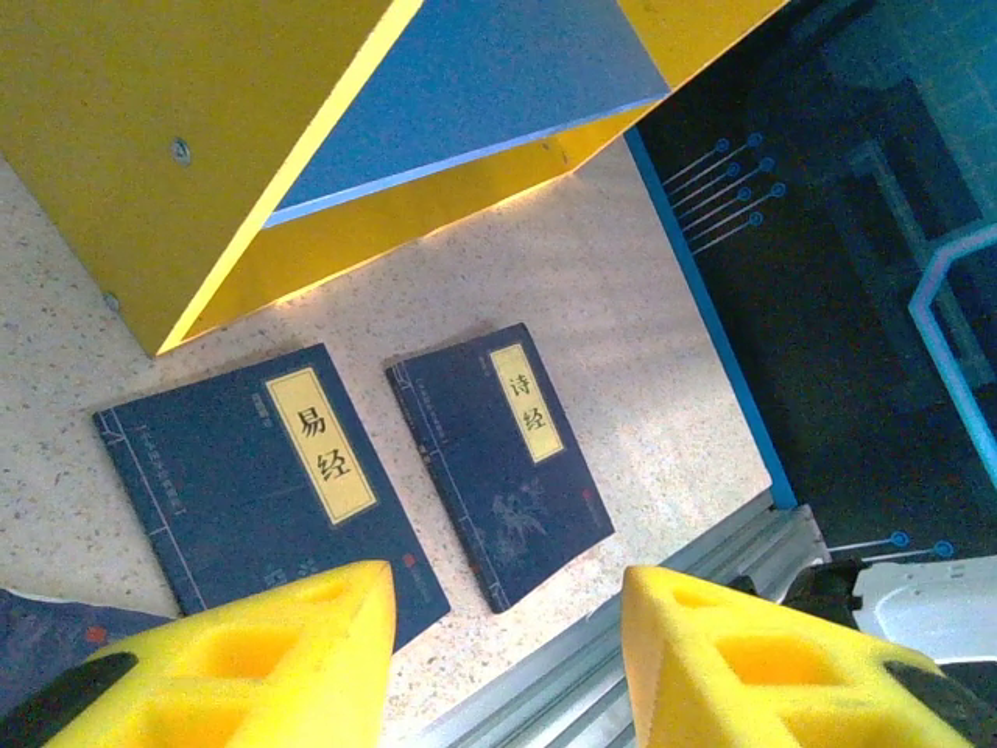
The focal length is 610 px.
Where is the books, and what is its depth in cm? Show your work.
Location: (257, 468)
Edge pixels: (162, 571), (382, 468)
Span in the image = √((382 − 162)² + (571 − 468)²) = 243 px
Real span ≈ 12.8 cm
Distance from the camera = focal length × real span / span in the image = 610 × 12.8 / 243 = 32.1 cm
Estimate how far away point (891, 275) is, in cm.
68.5
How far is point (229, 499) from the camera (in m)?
0.318
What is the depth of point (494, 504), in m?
0.434
